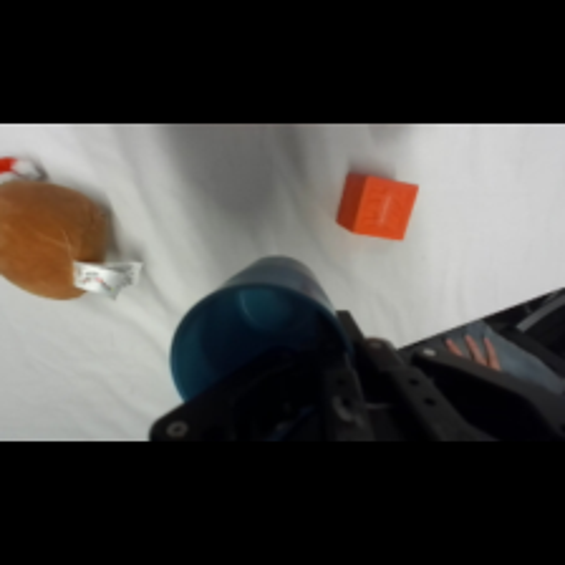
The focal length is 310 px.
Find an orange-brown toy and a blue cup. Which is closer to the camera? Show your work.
Orange-brown toy: at (46, 228), depth: about 24.7 cm
Blue cup: at (278, 303), depth: about 19.3 cm
Compare the depths: 19.3 < 24.7
Closer to the camera: blue cup
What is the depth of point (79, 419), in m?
0.400
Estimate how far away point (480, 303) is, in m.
0.413
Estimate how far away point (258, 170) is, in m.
0.320
